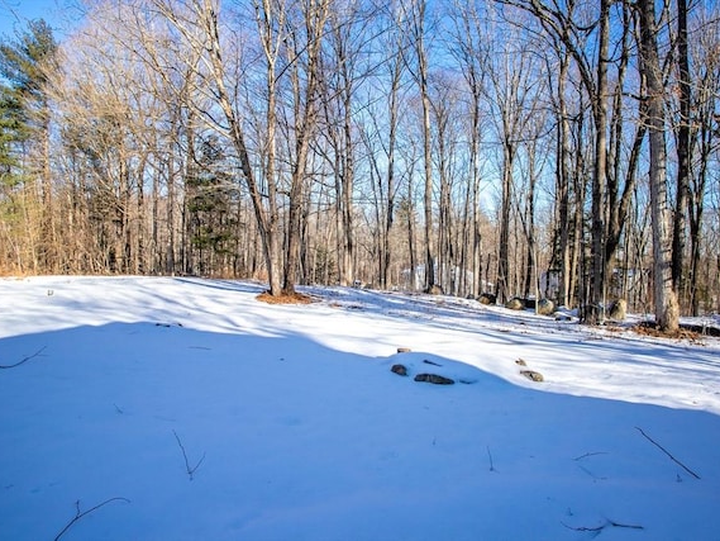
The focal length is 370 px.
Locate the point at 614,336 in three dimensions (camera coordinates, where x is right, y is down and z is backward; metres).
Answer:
(4.54, 1.17, -6.53)

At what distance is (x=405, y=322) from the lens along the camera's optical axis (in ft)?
22.5

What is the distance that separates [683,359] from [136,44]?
39.3 ft

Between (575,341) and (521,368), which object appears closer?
(521,368)

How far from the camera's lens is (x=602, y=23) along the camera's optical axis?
311 inches

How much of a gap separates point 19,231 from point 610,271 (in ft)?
65.6

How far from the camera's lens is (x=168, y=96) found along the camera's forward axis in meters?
8.19

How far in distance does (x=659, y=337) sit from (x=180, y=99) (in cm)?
1008

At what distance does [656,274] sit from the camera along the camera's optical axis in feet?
23.0

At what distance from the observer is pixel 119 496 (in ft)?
5.83

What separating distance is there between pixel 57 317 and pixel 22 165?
647 inches

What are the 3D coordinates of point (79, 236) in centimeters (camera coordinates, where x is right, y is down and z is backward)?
(-1305, -159, -1764)

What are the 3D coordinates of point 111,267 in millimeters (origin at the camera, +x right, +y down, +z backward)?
(-13217, -132, -20190)

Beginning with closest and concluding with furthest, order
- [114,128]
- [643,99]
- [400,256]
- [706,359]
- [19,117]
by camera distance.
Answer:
[706,359]
[643,99]
[114,128]
[19,117]
[400,256]

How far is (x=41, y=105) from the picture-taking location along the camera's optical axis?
19.6 metres

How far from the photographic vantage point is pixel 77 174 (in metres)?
19.5

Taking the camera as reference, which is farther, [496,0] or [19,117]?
[19,117]

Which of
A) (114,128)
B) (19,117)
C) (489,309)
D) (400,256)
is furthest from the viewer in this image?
(400,256)

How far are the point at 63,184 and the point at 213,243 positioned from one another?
770 cm

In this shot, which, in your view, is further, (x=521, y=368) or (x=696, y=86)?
(x=696, y=86)

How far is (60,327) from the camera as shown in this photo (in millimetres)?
4554

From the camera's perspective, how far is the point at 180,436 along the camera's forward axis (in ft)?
7.73

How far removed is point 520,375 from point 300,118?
9.62m
